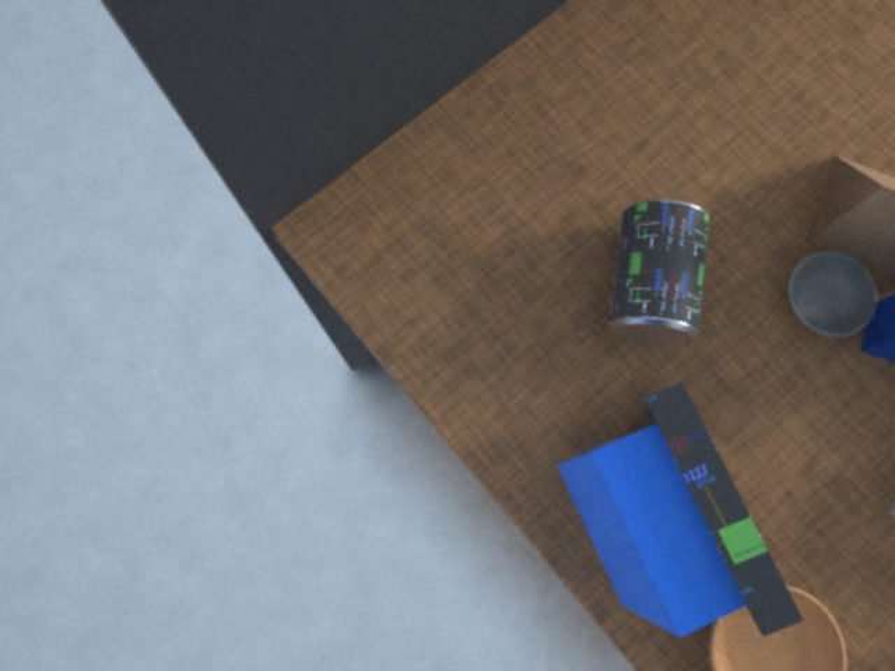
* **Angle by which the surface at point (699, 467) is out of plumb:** 75 degrees
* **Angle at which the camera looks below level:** 78 degrees
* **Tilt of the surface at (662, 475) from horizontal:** 0 degrees
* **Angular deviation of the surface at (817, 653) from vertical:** 45 degrees
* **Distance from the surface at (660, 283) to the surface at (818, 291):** 177 mm
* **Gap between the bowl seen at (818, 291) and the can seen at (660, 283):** 81 mm
